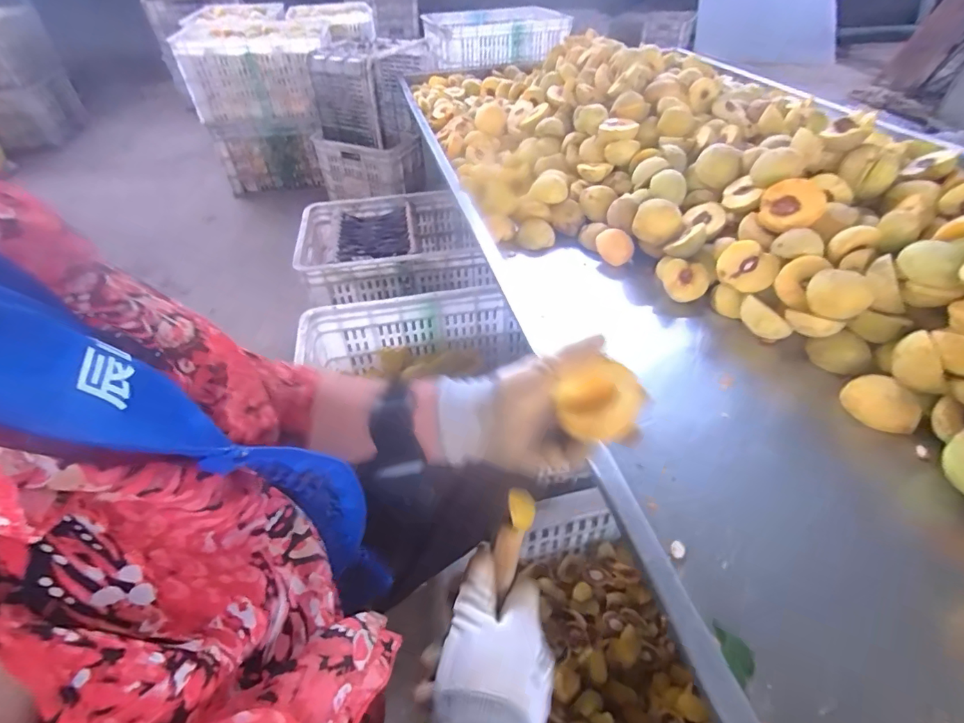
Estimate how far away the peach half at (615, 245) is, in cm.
78.4
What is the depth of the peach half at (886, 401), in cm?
52.7
